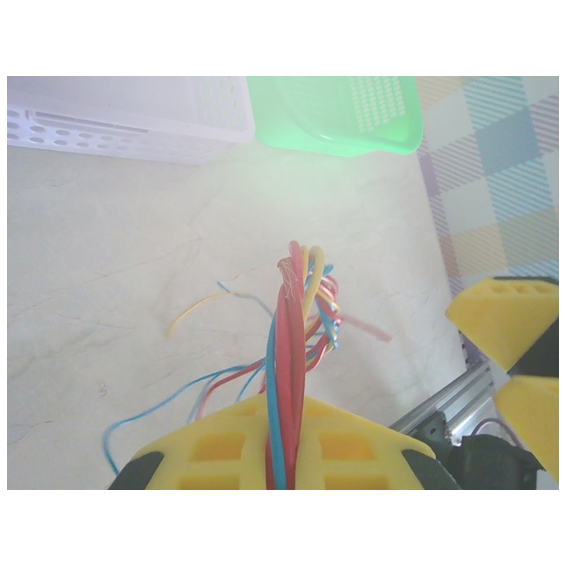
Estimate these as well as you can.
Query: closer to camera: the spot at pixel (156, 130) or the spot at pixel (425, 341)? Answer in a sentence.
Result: Of the spot at pixel (156, 130) and the spot at pixel (425, 341), the shallower in depth is the spot at pixel (156, 130).
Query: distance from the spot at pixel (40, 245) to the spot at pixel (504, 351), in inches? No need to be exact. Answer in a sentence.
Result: The distance from the spot at pixel (40, 245) to the spot at pixel (504, 351) is 13 inches.
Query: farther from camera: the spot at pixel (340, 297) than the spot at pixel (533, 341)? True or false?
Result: True.
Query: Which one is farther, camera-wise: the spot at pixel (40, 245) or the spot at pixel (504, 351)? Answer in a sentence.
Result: In this photo, of the spot at pixel (40, 245) and the spot at pixel (504, 351), the more distant one is the spot at pixel (40, 245).
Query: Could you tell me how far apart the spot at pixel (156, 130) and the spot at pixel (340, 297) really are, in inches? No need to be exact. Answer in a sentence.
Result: The direct distance between the spot at pixel (156, 130) and the spot at pixel (340, 297) works out to 12 inches.
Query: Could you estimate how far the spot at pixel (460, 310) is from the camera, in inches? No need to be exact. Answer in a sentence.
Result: The spot at pixel (460, 310) has a depth from the camera of 7 inches.
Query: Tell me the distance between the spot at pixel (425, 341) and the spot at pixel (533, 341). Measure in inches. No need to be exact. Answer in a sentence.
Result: The 3D distance between the spot at pixel (425, 341) and the spot at pixel (533, 341) comes to 15 inches.
